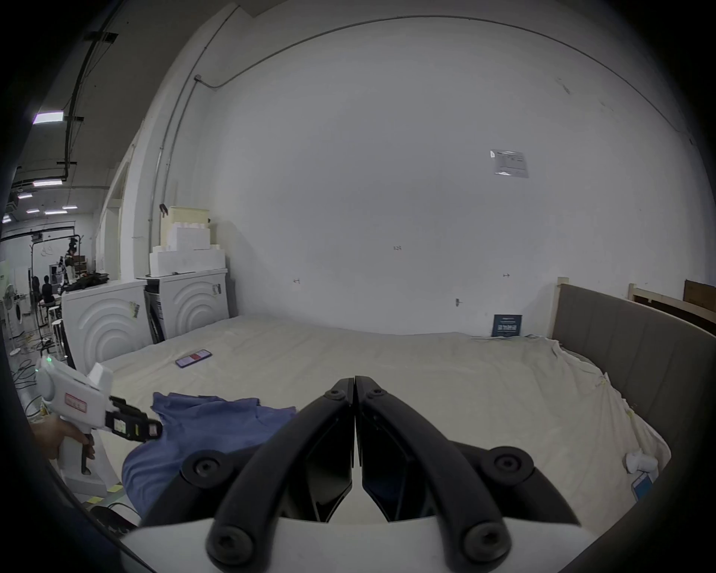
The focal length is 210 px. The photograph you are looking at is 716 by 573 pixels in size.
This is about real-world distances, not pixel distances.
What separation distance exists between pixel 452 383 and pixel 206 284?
1.549 metres

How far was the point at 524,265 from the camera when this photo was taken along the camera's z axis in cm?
92.7

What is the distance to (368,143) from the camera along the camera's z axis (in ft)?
3.564

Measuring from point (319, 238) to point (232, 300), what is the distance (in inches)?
38.50

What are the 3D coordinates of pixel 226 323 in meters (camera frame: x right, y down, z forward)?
(-0.850, 0.233, 1.187)

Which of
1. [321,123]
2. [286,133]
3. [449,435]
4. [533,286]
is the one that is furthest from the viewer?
[286,133]

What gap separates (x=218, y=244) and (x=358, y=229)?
1275 millimetres

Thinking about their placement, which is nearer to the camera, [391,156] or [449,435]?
[449,435]

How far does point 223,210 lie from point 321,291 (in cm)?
115.6

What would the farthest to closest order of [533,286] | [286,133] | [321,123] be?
[286,133]
[321,123]
[533,286]

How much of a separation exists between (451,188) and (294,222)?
971 mm

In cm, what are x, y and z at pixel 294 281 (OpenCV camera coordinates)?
(-42.8, -4.0, 136.1)

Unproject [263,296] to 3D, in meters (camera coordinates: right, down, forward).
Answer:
(-0.706, 0.066, 1.464)

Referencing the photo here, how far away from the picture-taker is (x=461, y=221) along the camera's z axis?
3.309ft

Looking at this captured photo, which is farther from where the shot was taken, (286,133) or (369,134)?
(286,133)

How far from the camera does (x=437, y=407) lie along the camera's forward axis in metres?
0.503

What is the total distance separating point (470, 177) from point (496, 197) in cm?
18.5

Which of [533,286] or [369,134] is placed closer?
[533,286]

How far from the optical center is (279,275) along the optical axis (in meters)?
1.394

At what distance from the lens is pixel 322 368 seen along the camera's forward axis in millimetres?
742

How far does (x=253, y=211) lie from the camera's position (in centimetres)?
139.7

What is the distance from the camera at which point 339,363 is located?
788mm

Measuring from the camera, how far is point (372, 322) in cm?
122.9
